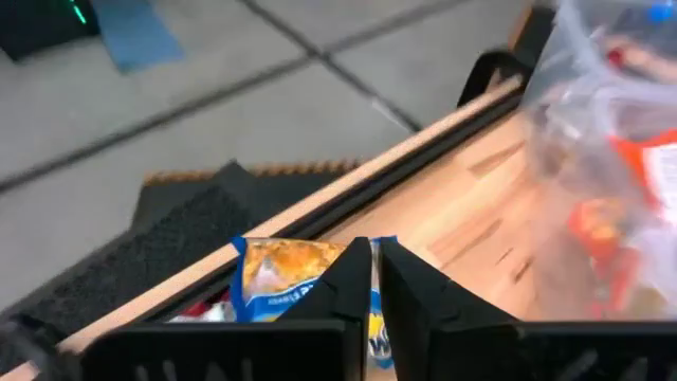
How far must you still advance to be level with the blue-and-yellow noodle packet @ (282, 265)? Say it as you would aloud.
fifteen centimetres
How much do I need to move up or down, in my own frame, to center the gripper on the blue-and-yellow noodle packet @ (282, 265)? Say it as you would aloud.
nine centimetres down
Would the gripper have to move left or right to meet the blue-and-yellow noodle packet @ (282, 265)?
left
